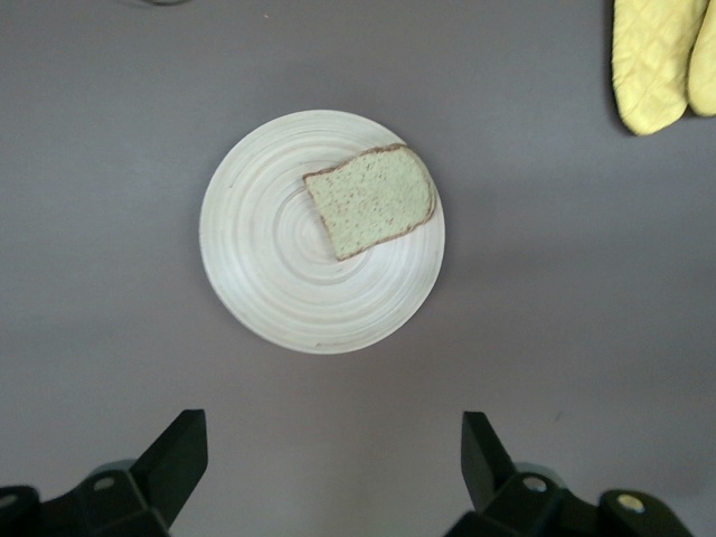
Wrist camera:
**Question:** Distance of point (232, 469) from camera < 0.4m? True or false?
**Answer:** False.

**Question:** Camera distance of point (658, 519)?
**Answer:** 0.091m.

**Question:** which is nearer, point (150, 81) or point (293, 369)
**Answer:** Point (150, 81).

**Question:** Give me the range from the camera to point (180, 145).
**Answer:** 0.543m.

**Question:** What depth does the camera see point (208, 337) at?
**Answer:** 0.595m.

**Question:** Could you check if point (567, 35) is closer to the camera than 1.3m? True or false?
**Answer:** True.

